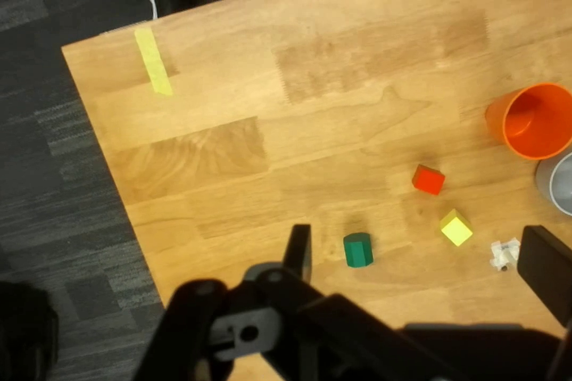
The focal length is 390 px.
<question>1.5 cm: is the green block at pixel (355,241) wider than that? Answer yes or no.</question>
<answer>Yes.</answer>
<question>What's the z-distance of the green block at pixel (355,241) from the camera? Measure in cm. Answer in a sentence.</question>
<answer>It's roughly 53.0 cm from the lens.</answer>
